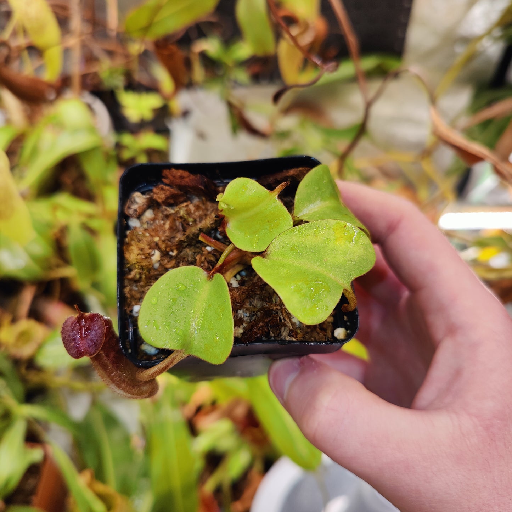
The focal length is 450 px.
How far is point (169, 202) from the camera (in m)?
0.15
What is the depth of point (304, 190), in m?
0.14
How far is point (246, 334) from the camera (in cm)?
13.8
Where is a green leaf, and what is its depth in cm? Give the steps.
Location: (315, 265)
Edge pixels: (274, 288), (368, 238)
Size in the image = sqrt((368 - 274)**2 + (288 - 238)**2) = 106 px
Real size ~ 2.9 cm
Distance = focal length * real size / size in the image = 450 * 2.9 / 106 = 12.3 cm
